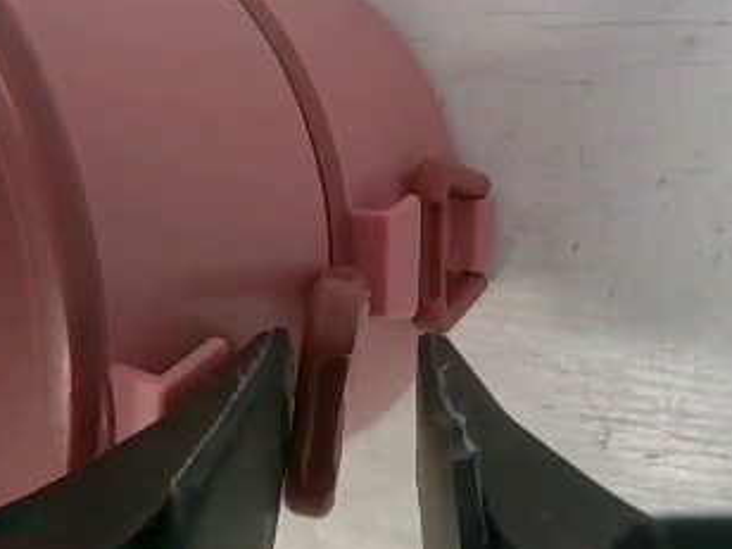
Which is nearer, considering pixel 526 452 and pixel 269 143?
pixel 526 452

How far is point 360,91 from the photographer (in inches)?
7.51

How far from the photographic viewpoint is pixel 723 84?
0.20 meters

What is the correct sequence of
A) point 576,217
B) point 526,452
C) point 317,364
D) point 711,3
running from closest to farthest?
point 526,452 → point 317,364 → point 711,3 → point 576,217

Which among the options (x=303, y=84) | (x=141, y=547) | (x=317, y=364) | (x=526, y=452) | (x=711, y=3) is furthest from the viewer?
(x=711, y=3)

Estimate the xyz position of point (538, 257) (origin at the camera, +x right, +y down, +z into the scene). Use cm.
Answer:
(4.3, -0.4, 23.0)

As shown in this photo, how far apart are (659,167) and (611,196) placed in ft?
0.04

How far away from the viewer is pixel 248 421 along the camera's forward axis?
11.1cm

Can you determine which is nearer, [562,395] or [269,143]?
[269,143]

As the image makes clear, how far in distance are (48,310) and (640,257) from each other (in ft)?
0.48

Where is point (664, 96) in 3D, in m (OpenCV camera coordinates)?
(0.069, -0.041, 0.211)

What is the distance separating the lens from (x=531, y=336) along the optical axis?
0.23 metres

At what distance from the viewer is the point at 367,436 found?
0.26 meters

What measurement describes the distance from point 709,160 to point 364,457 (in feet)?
0.40

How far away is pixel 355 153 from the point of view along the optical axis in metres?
0.18

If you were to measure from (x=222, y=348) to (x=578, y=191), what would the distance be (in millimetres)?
121

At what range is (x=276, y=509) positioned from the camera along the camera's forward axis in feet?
0.45

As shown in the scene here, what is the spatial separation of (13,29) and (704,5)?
0.501ft

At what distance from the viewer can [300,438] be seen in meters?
0.15

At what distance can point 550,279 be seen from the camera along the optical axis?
0.23m

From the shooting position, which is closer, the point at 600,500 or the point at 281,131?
the point at 600,500

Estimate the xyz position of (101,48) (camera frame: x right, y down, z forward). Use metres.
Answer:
(-0.036, -0.031, 0.126)

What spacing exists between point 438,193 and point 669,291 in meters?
0.06
